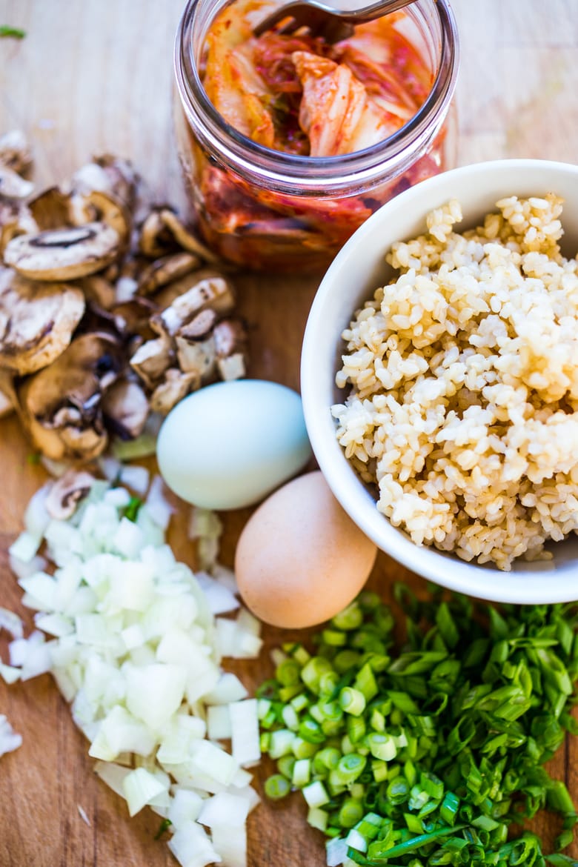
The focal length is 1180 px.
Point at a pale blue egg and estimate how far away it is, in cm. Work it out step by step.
Position in the image: (233, 442)
Edge pixels: (160, 472), (302, 416)
Span in the image = sqrt((302 - 160)^2 + (472 - 416)^2) = 153 px
Actual span: about 5.2 cm
Depth = focal length * actual span / span in the image = 1180 * 5.2 / 153 = 40.1 cm
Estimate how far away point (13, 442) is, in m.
0.443
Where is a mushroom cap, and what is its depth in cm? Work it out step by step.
Position in the image: (71, 399)
Edge pixels: (46, 455), (101, 333)
Span in the image = sqrt((101 - 46)^2 + (455 - 333)^2) = 134 px
Actual span: about 4.9 cm
Depth = focal length * actual span / span in the image = 1180 * 4.9 / 134 = 43.1 cm
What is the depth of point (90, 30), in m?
0.453
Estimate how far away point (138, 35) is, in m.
0.453
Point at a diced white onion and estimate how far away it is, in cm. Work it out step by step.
Position in the image: (244, 732)
Edge pixels: (244, 700), (247, 765)
Span in the image = sqrt((247 - 244)^2 + (765 - 700)^2) = 65 px
Actual span: about 2.3 cm
Depth = focal length * actual span / span in the image = 1180 * 2.3 / 65 = 41.8 cm
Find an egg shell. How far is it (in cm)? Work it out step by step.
Position in the image: (301, 555)
Edge pixels: (281, 626), (321, 475)
Span in the image = sqrt((321 - 281)^2 + (626 - 475)^2) = 156 px
Actual span: about 5.1 cm
Depth = focal length * actual span / span in the image = 1180 * 5.1 / 156 = 38.6 cm
